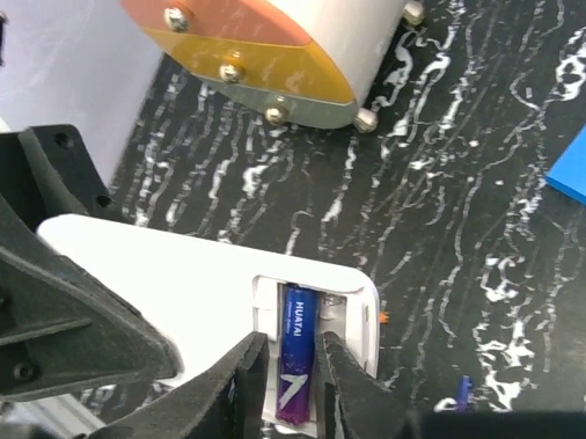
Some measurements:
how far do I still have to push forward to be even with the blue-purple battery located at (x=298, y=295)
Roughly 0.007 m.

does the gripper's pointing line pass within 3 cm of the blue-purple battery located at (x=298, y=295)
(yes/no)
yes

